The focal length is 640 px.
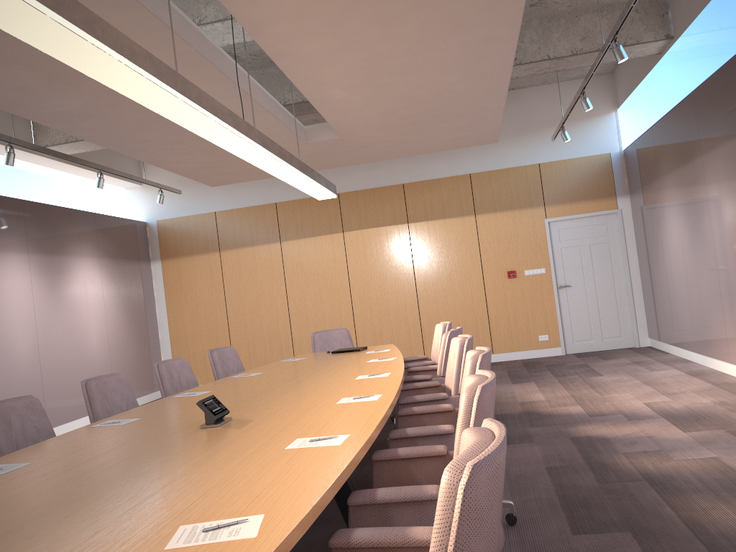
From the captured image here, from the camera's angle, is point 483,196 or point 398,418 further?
point 483,196

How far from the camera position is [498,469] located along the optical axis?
140 cm

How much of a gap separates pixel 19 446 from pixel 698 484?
397cm

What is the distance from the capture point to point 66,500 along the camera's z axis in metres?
2.17

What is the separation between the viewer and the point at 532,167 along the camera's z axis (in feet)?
33.1

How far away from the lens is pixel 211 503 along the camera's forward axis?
193 cm

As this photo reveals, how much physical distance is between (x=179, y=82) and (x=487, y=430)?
242cm

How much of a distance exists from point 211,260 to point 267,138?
262 inches

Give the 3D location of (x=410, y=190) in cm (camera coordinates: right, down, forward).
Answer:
(69, -139, 1039)

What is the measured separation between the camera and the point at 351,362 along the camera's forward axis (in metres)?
5.52

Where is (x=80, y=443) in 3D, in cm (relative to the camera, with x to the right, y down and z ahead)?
(-144, 84, 320)

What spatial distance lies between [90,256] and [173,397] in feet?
18.3

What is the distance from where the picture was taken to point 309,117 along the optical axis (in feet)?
33.7

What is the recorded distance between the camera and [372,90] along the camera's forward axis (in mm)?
5607

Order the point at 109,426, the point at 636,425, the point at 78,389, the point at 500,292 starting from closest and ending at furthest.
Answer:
the point at 109,426
the point at 636,425
the point at 78,389
the point at 500,292

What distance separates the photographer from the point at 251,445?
2.68 metres

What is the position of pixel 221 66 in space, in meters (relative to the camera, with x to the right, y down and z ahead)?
(-1.09, -1.56, 4.74)

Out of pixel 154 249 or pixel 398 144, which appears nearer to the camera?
pixel 398 144

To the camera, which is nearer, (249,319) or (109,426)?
(109,426)

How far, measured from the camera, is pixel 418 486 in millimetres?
2253

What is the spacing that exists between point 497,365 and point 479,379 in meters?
7.50

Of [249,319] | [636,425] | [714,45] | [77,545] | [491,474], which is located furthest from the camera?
[249,319]

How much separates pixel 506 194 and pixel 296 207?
11.3 ft
